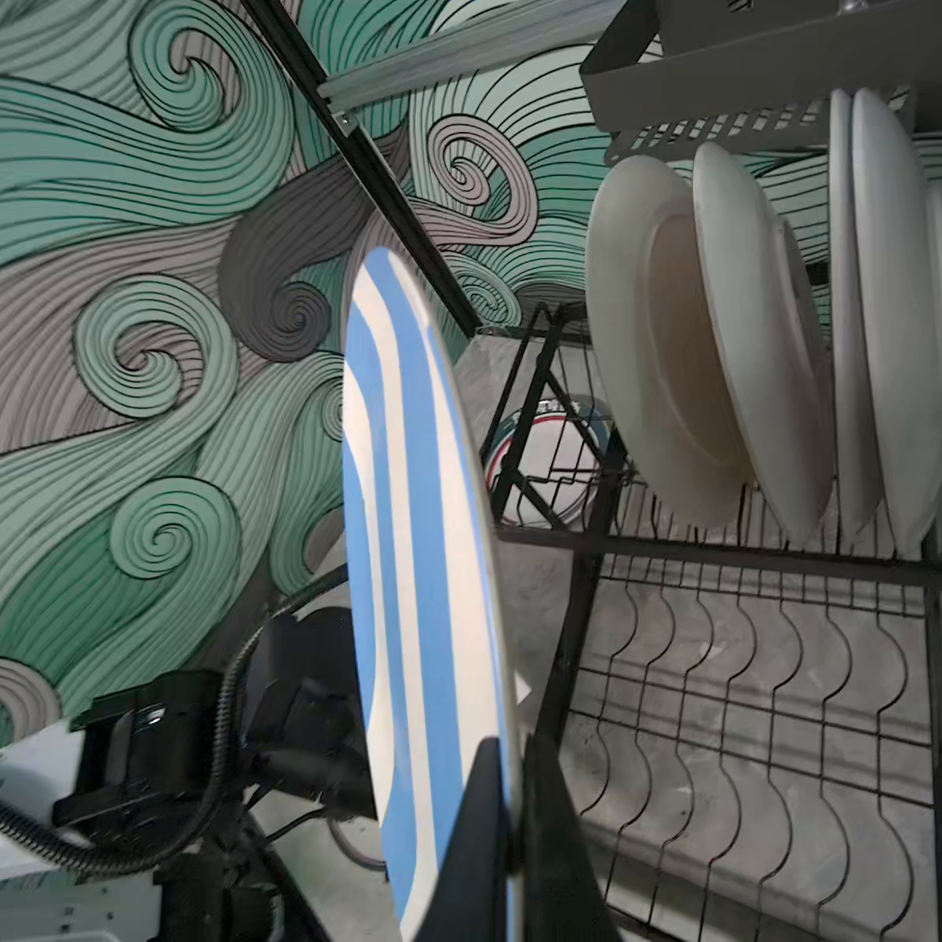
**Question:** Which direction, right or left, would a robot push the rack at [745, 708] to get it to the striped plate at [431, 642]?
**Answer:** Left

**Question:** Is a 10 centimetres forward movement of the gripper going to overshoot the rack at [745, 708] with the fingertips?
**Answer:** No

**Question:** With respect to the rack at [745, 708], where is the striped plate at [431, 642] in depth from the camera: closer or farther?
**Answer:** Closer

